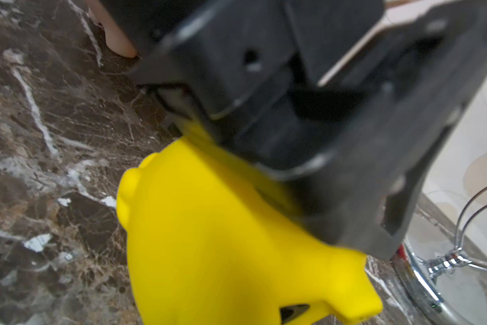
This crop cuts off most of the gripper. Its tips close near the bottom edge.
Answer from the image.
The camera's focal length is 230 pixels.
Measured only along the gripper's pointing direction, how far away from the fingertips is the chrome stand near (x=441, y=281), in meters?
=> 0.124 meters
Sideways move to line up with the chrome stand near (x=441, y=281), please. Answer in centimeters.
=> Right 20.6 centimeters
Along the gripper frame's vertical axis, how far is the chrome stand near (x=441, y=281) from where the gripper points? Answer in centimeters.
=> Down 10.4 centimeters
